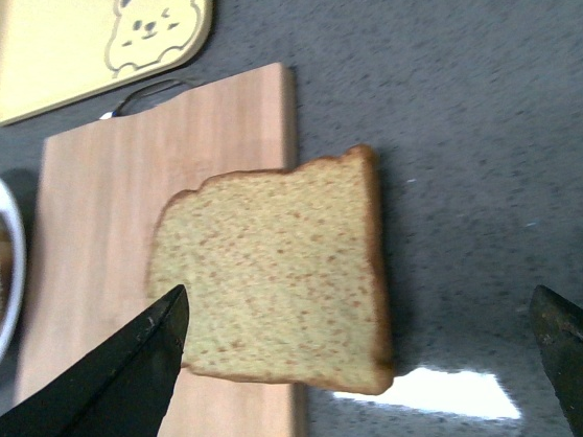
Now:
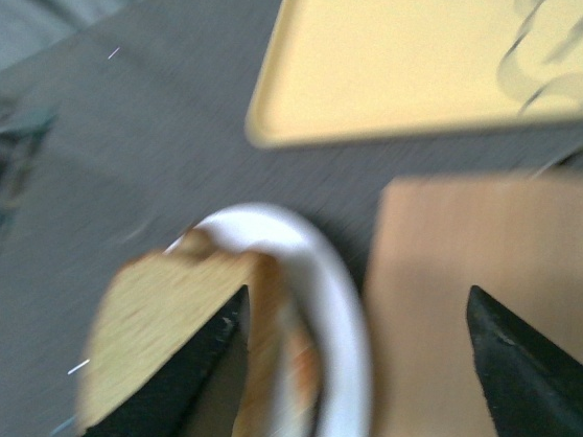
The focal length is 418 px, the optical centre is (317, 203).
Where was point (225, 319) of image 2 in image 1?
on the gripper
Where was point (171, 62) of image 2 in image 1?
out of view
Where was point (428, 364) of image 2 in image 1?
[43, 265]
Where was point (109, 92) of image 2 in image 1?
out of view
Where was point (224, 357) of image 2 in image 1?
on the gripper
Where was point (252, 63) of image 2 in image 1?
out of view
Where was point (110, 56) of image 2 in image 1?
out of view
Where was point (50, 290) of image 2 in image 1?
out of view
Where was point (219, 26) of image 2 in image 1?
out of view
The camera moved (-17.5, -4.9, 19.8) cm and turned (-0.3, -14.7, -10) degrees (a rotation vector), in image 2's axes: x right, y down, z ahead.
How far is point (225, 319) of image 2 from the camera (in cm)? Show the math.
Match in image 1: it moves with the camera, so can't triangulate
Depth ≈ 8.6 cm
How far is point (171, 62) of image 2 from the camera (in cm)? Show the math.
Match in image 1: out of view, so can't triangulate
Depth ≈ 45.3 cm
